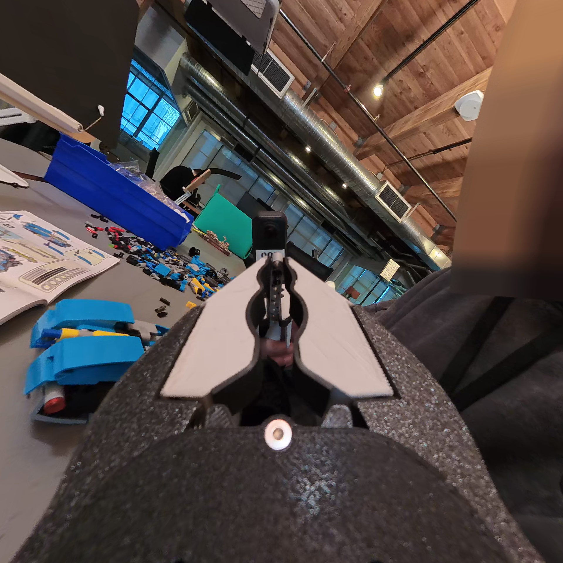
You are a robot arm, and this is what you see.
What distance separates the small grey pin located at (276,259) from the camera? Report lengths in cm. Answer in JSON. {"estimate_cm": 14}
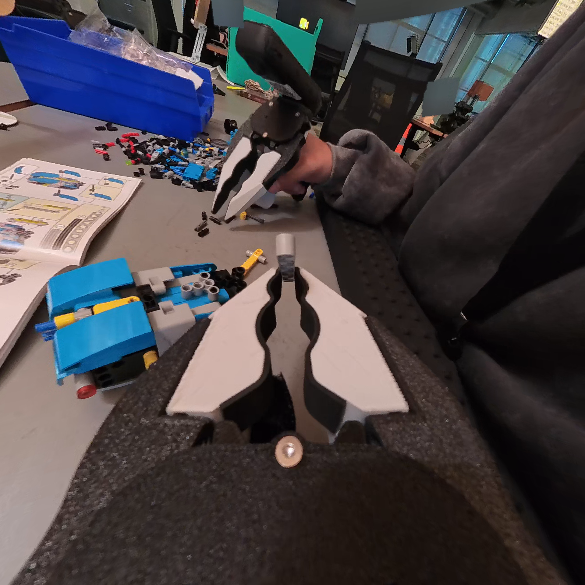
What distance separates the booklet located at (47,202) from the camera? Report lengths in cm. Answer in JSON. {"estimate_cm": 25}
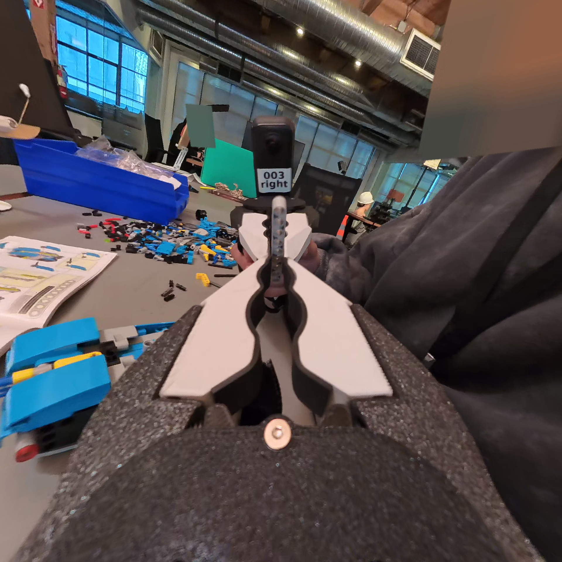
What distance separates point (345,220) from the camera? Report lengths in cm. Answer in JSON. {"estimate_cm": 377}
